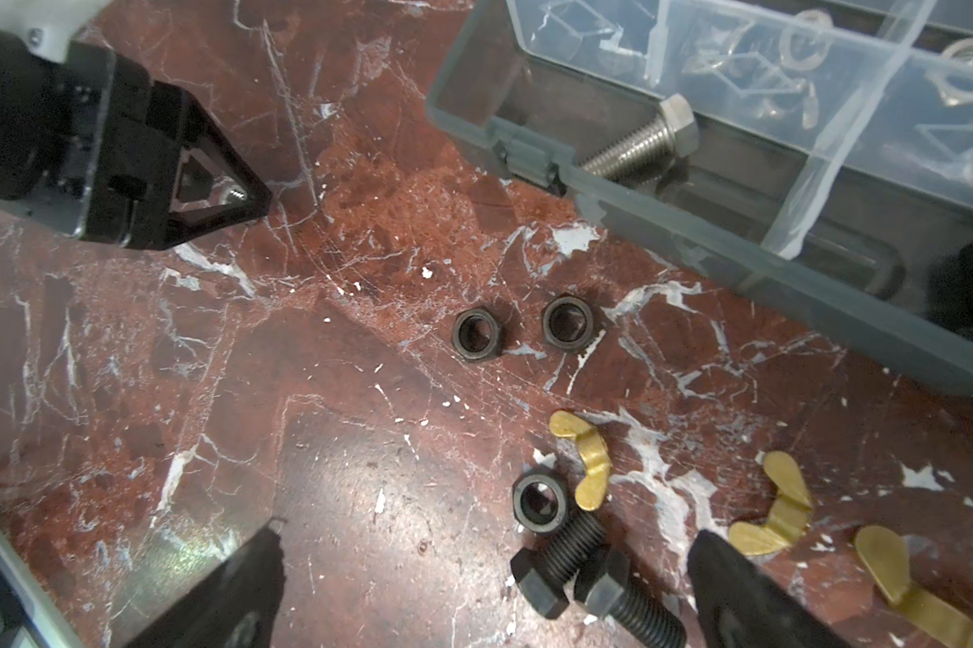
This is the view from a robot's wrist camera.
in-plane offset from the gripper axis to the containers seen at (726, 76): Right: 9.8 centimetres; up: 9.4 centimetres.
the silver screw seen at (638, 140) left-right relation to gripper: Right.
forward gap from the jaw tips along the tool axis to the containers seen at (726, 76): 12.0 centimetres.
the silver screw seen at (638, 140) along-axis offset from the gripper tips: 13.1 centimetres.
